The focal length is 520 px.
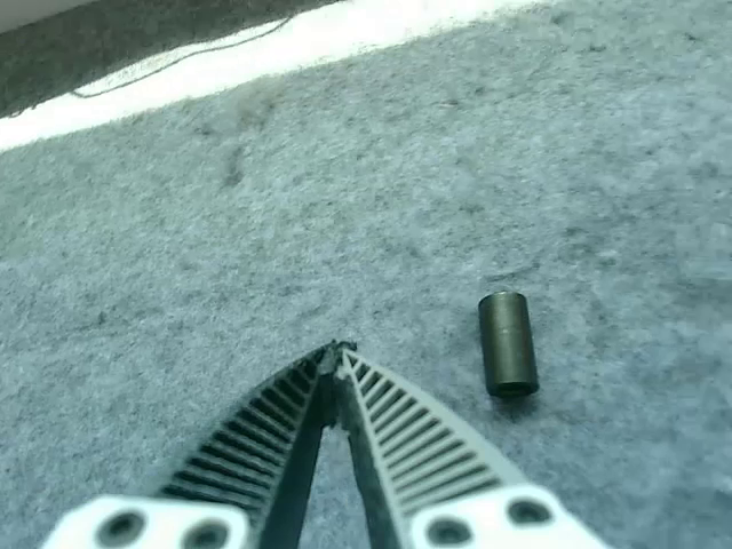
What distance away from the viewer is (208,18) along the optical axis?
0.355 m

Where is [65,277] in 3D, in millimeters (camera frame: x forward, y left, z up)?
(266, 155, -2)

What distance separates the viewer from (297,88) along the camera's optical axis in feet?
0.972

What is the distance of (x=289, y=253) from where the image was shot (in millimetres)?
239

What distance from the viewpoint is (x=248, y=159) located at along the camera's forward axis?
0.276m

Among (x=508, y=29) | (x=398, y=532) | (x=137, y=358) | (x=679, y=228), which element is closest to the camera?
(x=398, y=532)

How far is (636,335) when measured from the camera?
0.186 m

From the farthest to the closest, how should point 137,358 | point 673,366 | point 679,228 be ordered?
1. point 137,358
2. point 679,228
3. point 673,366

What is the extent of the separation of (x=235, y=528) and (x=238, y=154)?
0.779ft

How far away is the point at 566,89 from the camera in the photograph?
248 mm

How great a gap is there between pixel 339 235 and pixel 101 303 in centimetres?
12.1

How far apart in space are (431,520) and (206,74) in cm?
31.7

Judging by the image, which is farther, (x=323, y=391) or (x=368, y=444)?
(x=323, y=391)

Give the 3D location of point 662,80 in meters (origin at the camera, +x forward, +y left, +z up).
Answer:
(0.238, -0.136, 0.089)

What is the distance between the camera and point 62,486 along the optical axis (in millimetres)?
209

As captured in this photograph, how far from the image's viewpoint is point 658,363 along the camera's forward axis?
17.9cm

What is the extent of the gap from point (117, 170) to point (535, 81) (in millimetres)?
234

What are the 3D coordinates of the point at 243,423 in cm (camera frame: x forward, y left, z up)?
(9.8, 2.3, -2.8)

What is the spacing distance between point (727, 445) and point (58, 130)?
15.11 inches

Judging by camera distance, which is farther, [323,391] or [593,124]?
[593,124]

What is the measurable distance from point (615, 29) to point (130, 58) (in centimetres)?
30.2

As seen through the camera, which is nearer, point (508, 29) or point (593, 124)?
point (593, 124)

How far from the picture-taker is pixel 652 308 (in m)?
0.189
